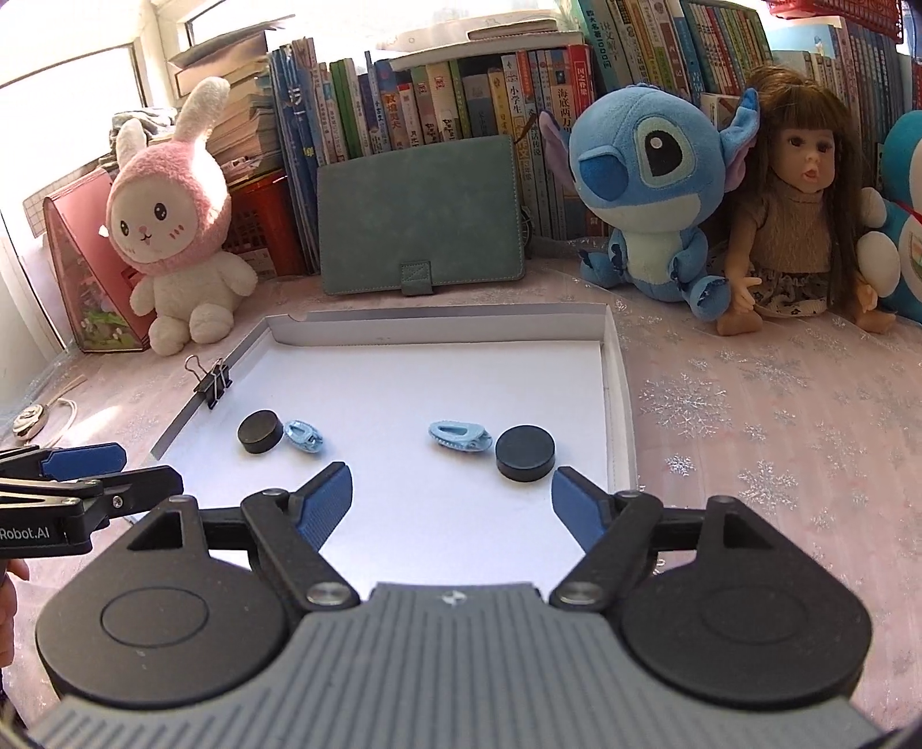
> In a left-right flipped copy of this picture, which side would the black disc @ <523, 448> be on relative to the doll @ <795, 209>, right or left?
right
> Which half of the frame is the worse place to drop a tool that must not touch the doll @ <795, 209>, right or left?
right
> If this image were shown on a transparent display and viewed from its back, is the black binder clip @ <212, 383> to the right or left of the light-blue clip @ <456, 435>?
right
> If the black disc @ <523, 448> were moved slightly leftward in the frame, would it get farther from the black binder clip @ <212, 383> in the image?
no
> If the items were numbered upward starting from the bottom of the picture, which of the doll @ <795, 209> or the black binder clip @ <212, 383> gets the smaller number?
the black binder clip
